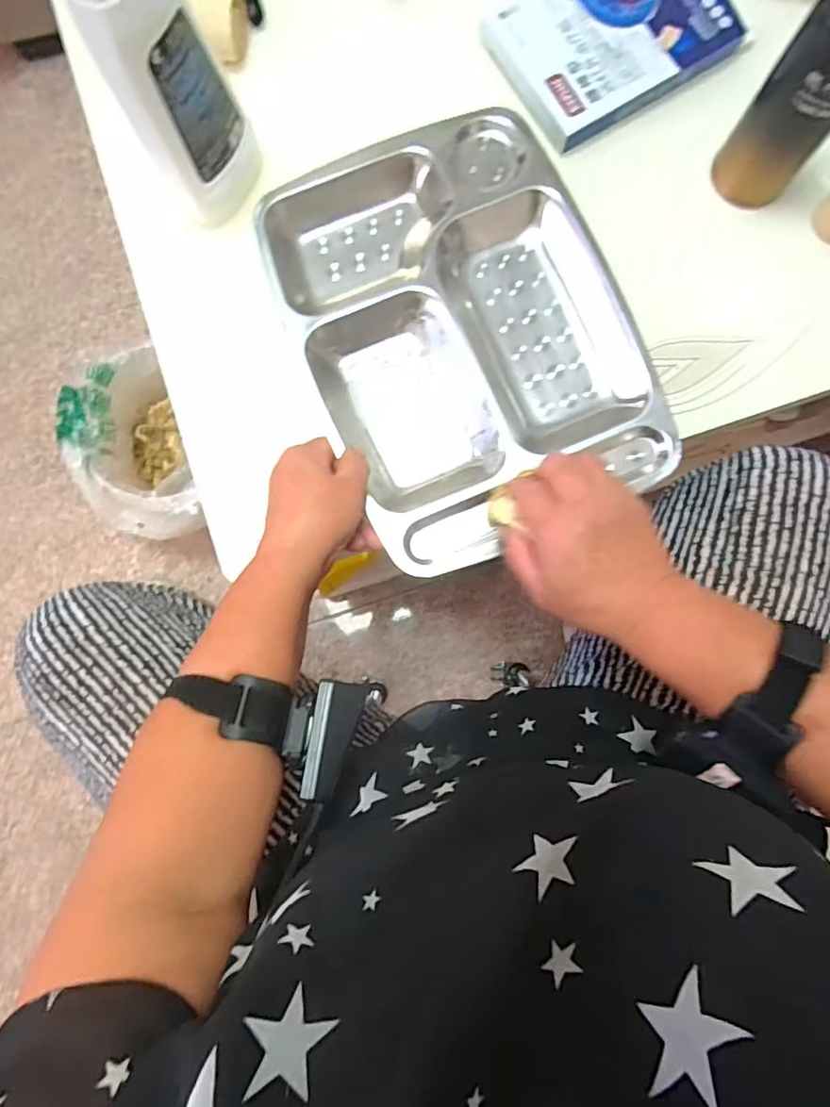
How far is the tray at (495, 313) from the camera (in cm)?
44.5
